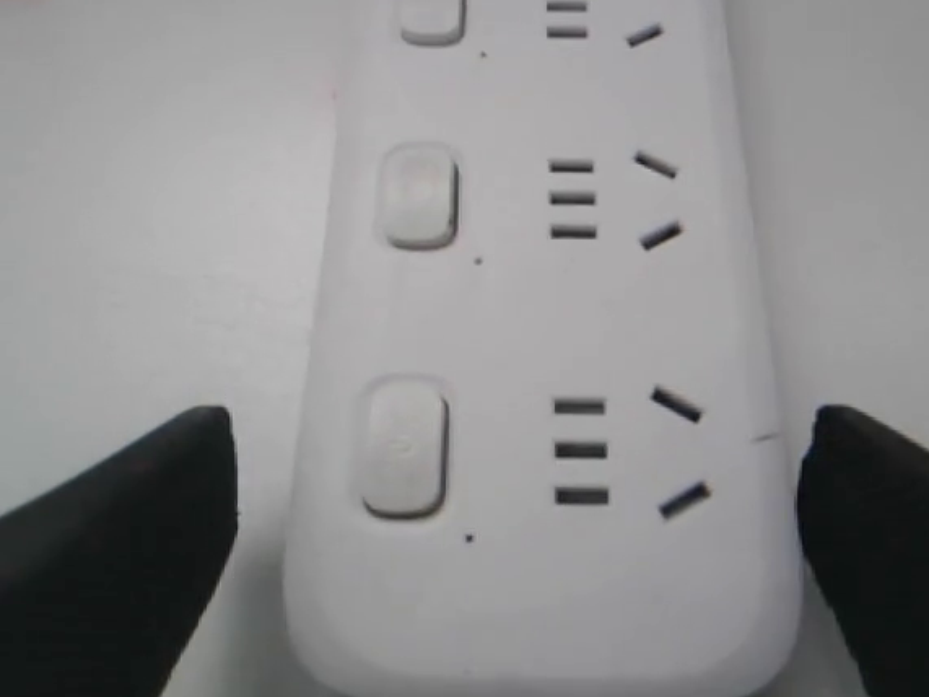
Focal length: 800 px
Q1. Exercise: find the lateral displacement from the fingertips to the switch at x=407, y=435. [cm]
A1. left 1.7 centimetres

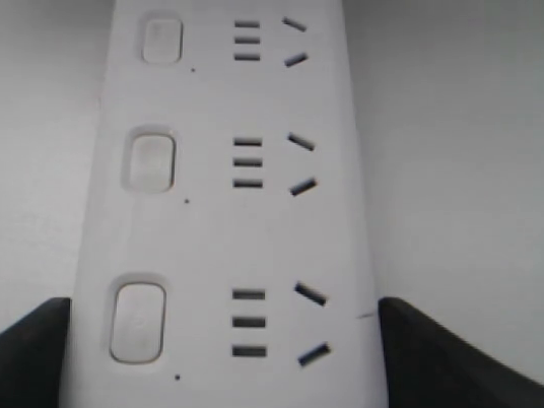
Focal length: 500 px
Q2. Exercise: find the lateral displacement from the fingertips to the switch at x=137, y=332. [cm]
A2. left 2.0 centimetres

